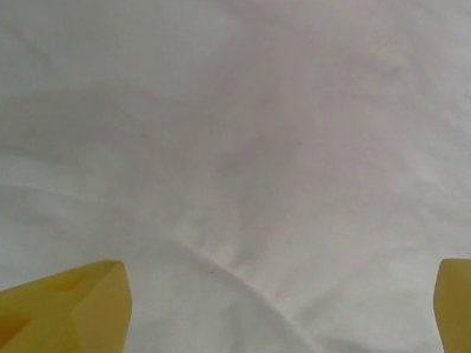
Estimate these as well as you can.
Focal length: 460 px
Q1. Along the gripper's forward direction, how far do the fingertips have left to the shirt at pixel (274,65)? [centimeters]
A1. Approx. 12.2 cm.

